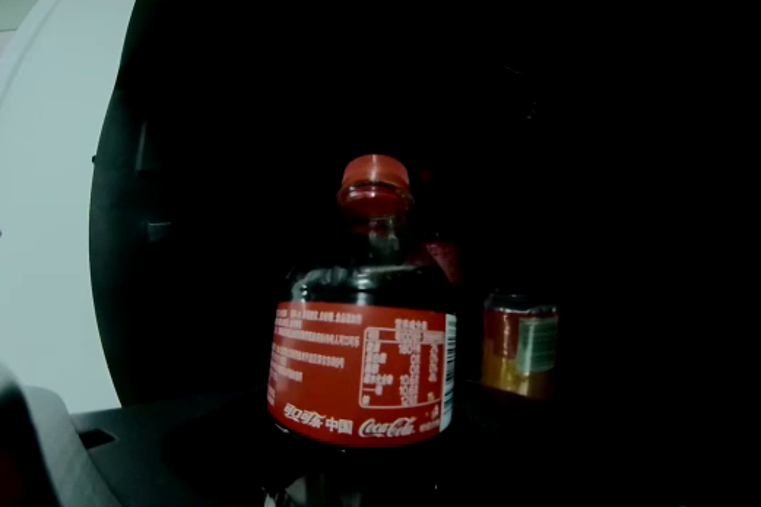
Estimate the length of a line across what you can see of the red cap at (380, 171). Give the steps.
Physical span: about 2.9 cm
Edge pixels: (344, 169), (407, 174)
Span in the image = sqrt((407 - 344)^2 + (174 - 169)^2) = 63 px
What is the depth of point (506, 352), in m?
0.122
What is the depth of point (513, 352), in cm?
11.8
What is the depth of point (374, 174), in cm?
9.0
